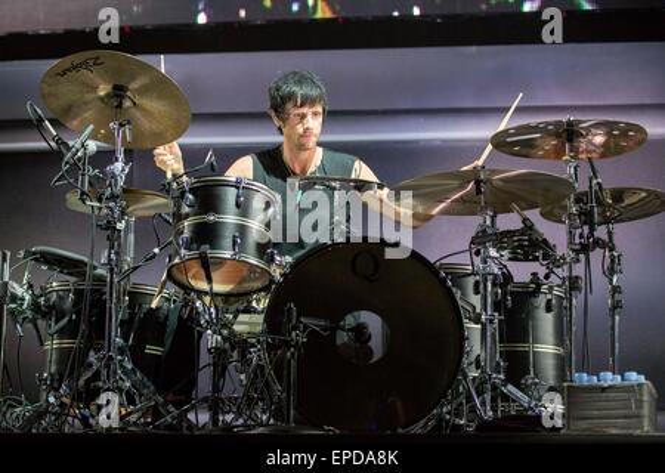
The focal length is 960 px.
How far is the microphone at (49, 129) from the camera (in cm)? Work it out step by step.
Edges: (26, 105), (66, 154)
Actual span across the line of sight ≈ 24.8 cm
Span in the image = sqrt((66 - 26)^2 + (154 - 105)^2) = 63 px
Depth = focal length * actual span / span in the image = 960 * 24.8 / 63 = 377.9 cm
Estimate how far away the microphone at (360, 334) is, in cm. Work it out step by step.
Edges: (356, 322), (366, 343)
Actual span across the line of sight ≈ 8.0 cm
Span in the image = sqrt((366 - 356)^2 + (343 - 322)^2) = 23 px
Depth = focal length * actual span / span in the image = 960 * 8.0 / 23 = 333.9 cm
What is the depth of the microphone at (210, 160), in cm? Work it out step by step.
Edges: (209, 149), (215, 172)
Actual span across the line of sight ≈ 9.9 cm
Span in the image = sqrt((215 - 209)^2 + (172 - 149)^2) = 24 px
Depth = focal length * actual span / span in the image = 960 * 9.9 / 24 = 396.0 cm
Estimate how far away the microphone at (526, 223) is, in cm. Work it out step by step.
Edges: (511, 205), (541, 239)
Actual span across the line of sight ≈ 19.2 cm
Span in the image = sqrt((541 - 511)^2 + (239 - 205)^2) = 45 px
Depth = focal length * actual span / span in the image = 960 * 19.2 / 45 = 409.6 cm
